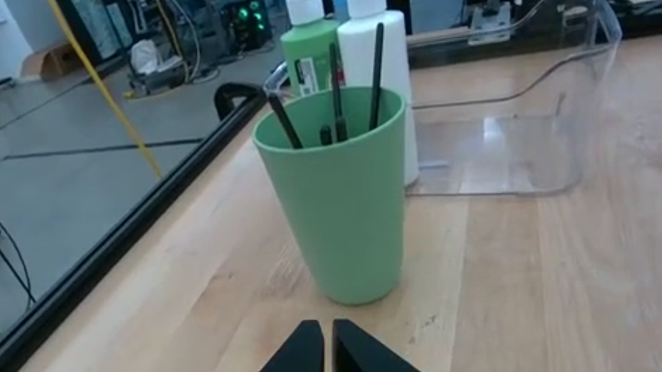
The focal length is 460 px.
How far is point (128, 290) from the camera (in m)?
0.386
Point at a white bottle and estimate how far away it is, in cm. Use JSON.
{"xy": [396, 72], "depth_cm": 33.0}
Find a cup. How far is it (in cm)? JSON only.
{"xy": [337, 181], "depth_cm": 23.8}
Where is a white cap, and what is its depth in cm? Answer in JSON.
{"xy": [306, 17], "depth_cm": 33.4}
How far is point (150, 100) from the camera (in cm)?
420.5
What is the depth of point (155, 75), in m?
4.293
